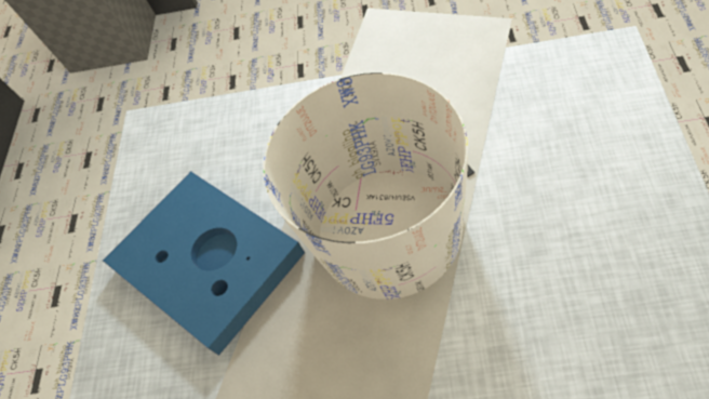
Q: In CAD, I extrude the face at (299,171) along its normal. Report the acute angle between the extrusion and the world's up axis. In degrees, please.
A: 86
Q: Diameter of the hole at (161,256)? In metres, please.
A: 0.015
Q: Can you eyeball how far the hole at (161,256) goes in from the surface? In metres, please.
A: 0.015
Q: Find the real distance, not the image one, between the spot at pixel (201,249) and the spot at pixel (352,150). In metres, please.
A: 0.198
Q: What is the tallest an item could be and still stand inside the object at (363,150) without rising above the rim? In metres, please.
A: 0.147
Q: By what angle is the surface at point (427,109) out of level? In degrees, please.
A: 86
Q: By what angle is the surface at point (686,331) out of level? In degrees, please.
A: 0
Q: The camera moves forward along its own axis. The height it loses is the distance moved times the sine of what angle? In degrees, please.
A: 57
